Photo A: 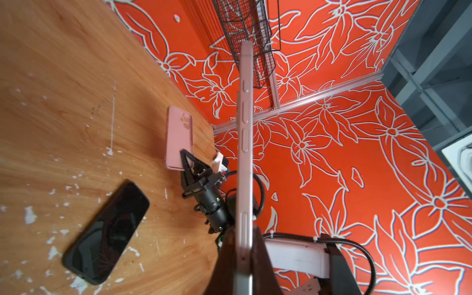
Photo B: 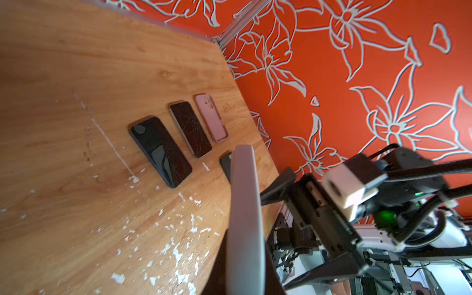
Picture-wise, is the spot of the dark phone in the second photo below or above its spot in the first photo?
Above
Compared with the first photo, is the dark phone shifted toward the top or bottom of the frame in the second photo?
Top
